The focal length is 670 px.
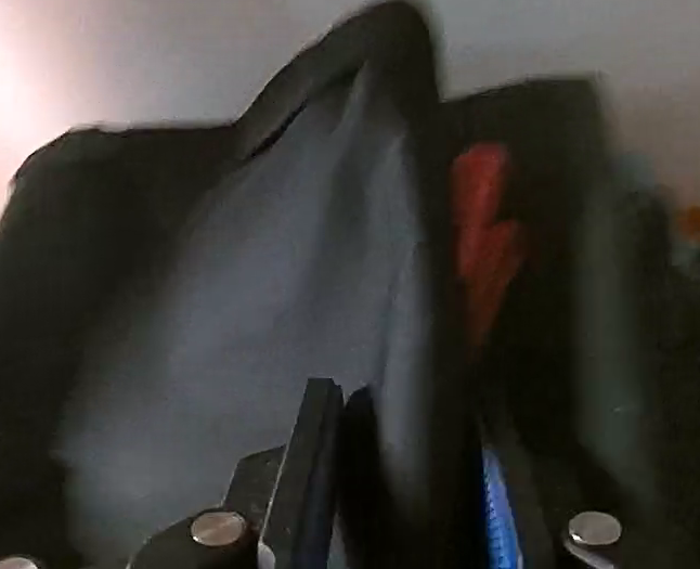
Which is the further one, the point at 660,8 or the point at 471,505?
the point at 660,8

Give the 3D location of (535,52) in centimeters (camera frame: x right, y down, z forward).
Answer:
(6.5, -8.1, 21.6)

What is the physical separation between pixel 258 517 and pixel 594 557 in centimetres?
4.1

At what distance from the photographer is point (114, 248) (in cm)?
19.4

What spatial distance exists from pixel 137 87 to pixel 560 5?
17.0 centimetres

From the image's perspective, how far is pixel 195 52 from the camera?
0.791ft

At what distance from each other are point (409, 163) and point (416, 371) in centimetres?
4.2

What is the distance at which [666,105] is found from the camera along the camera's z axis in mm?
219

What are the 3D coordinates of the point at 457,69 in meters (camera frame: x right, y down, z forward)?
(0.038, -0.077, 0.226)

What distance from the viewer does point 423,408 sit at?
0.306 feet

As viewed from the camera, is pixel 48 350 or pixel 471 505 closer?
pixel 471 505

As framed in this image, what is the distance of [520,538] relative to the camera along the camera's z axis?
0.074m

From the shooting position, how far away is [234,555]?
0.073 m

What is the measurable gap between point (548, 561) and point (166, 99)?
9.39 inches

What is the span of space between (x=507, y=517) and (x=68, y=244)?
161 millimetres

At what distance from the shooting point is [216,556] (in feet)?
0.235

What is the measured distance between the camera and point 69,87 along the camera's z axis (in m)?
0.264

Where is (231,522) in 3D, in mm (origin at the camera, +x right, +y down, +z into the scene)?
(-15, 30, 78)

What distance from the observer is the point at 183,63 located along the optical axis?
9.67 inches
